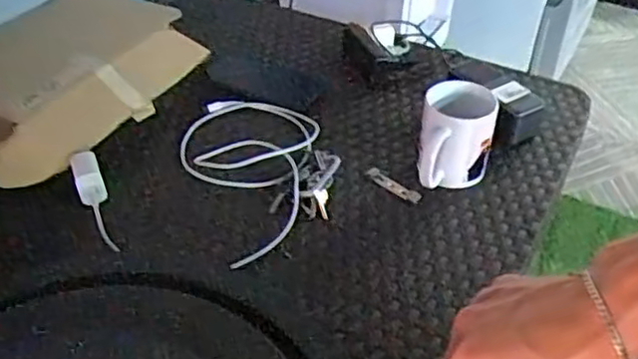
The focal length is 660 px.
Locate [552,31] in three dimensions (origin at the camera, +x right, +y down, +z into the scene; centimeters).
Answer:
(57.5, -36.4, 163.4)

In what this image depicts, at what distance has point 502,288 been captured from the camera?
377 millimetres

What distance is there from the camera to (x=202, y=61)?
2.876ft

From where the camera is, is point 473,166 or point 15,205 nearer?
point 15,205

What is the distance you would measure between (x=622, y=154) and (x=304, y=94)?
1.031 meters

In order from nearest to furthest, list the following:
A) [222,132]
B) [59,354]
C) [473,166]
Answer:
[59,354] < [473,166] < [222,132]

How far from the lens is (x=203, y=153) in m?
0.793

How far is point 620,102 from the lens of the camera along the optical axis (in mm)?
1683

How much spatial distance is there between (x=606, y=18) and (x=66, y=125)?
176.9 cm

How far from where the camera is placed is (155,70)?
2.826ft

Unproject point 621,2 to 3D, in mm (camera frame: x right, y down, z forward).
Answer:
(940, -549, 2064)

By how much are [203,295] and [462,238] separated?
0.926ft

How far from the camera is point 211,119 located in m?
0.839

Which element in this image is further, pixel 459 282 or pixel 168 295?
pixel 459 282

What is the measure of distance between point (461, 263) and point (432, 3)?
2.754 ft

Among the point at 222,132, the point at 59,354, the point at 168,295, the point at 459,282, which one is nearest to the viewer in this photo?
the point at 59,354

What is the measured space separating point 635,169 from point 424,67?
88.4 centimetres

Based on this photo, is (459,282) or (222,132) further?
(222,132)

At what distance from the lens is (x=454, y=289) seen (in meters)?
0.659

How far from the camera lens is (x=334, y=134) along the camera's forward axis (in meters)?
0.822

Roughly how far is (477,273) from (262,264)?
217 millimetres

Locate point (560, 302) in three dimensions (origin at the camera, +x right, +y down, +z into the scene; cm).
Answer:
(12.6, 6.4, 34.7)

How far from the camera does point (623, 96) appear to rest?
1.705 meters
